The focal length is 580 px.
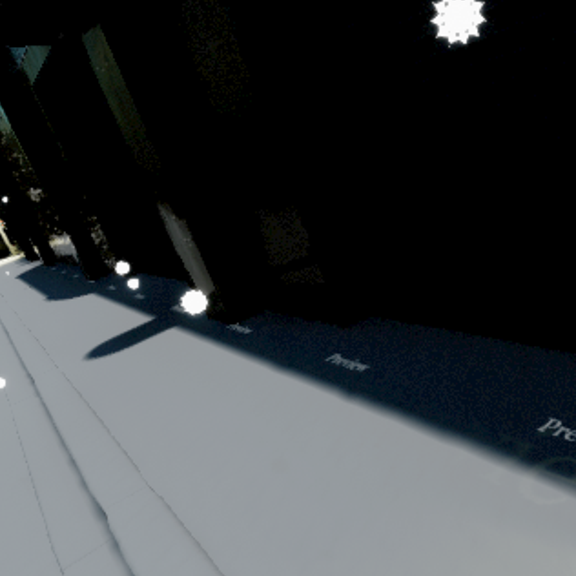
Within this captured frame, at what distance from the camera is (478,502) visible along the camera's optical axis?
2.88m

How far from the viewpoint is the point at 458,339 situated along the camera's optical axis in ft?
15.9

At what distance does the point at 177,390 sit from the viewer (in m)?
6.24

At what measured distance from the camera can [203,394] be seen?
19.3 feet

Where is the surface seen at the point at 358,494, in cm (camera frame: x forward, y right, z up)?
(338, 43, -124)

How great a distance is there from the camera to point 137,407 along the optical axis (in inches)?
245

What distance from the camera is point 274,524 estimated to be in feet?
11.3

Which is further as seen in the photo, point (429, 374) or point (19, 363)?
point (19, 363)

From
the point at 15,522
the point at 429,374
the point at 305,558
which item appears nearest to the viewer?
the point at 305,558

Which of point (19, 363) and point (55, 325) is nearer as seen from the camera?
point (19, 363)

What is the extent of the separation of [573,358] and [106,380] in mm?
5606

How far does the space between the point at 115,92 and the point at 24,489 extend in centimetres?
456

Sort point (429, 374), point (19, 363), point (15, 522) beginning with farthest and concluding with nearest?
1. point (19, 363)
2. point (15, 522)
3. point (429, 374)

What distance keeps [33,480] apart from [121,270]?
3447 millimetres

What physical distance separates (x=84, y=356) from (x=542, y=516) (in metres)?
7.68

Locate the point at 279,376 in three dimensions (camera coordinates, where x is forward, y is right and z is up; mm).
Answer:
(5605, -38, -855)

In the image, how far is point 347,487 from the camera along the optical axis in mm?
3490

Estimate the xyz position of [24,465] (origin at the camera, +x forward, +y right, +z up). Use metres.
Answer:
(6.62, -2.68, -1.90)

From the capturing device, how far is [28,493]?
5.91 metres

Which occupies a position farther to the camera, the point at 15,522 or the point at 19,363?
the point at 19,363

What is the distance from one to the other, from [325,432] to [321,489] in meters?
0.69

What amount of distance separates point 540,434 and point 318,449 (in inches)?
61.0

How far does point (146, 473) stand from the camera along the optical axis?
4736 millimetres
